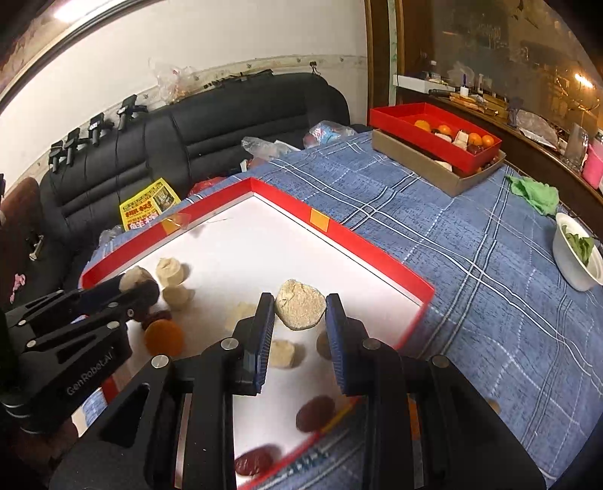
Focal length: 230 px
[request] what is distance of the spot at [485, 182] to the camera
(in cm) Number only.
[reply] 33
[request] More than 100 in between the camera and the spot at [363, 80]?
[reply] Nope
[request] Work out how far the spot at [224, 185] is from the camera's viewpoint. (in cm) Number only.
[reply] 34
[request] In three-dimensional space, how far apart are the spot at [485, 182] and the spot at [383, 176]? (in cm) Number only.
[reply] 23
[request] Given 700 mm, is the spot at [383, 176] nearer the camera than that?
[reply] Yep
